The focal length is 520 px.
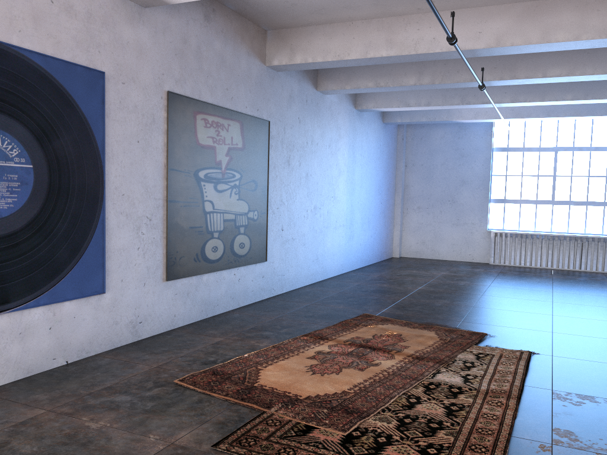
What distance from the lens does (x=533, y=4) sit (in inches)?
244

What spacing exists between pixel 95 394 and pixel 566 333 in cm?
532

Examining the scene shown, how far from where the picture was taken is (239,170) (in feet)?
23.5

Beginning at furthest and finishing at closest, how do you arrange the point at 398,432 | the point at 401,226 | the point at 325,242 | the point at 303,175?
the point at 401,226 → the point at 325,242 → the point at 303,175 → the point at 398,432

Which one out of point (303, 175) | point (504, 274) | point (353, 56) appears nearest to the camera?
point (353, 56)

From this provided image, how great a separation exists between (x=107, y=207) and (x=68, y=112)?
0.94m

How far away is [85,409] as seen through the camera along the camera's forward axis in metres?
3.79

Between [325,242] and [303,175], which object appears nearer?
[303,175]

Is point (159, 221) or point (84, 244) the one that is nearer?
point (84, 244)

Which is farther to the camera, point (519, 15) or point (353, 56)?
point (353, 56)

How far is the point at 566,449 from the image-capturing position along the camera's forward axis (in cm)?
339

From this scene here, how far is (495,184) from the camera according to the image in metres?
13.6

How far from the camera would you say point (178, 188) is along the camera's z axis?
19.8 feet

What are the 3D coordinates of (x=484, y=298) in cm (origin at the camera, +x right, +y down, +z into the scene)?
(262, 98, 866)

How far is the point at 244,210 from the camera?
734cm

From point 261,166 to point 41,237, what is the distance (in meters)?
3.71

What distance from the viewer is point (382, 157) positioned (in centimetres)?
1311

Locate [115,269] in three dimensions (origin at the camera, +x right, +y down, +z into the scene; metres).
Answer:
(-2.10, 0.31, 5.24)

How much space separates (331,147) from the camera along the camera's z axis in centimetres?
1007

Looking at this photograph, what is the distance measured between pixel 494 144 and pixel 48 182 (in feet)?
37.7

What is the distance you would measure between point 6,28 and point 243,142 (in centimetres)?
345

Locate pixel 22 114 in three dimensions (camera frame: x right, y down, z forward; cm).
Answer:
(-244, -100, 422)

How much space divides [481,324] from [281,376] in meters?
3.29
